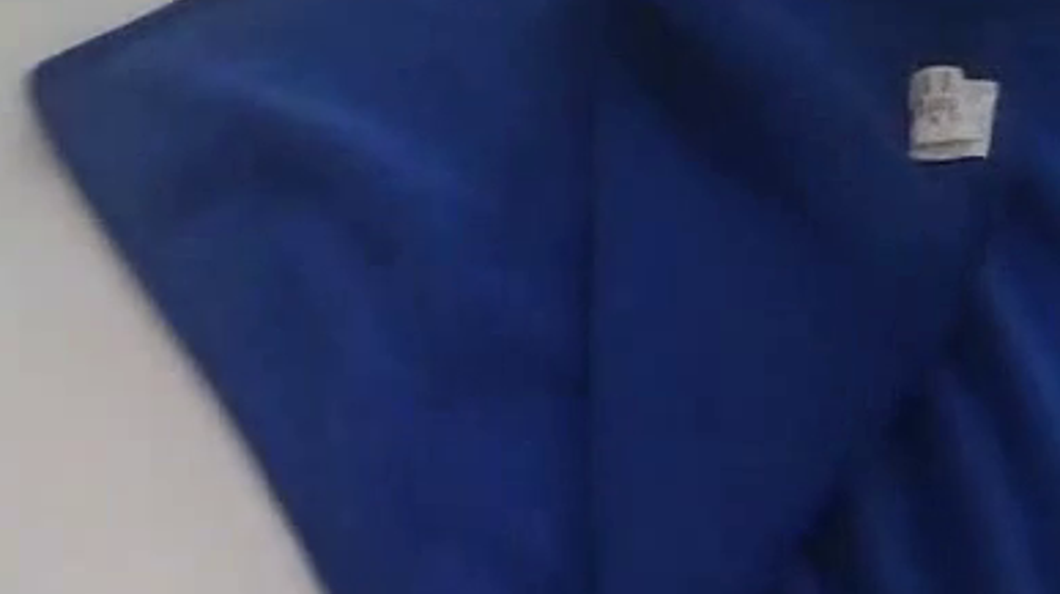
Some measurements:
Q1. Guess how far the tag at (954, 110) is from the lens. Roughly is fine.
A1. approx. 33cm

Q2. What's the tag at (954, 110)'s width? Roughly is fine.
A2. approx. 2cm

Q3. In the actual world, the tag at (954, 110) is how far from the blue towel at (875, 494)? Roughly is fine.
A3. approx. 10cm

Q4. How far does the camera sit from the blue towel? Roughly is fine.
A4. approx. 29cm

